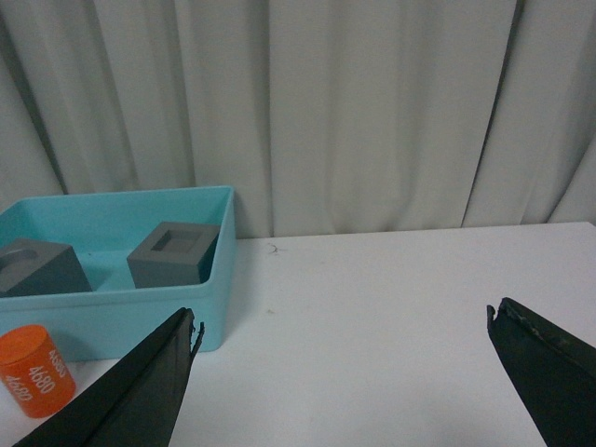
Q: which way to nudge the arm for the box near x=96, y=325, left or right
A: left
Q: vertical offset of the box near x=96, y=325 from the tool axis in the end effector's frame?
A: down by 8.3 inches
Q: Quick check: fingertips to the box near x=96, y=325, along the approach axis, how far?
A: 8.0 inches
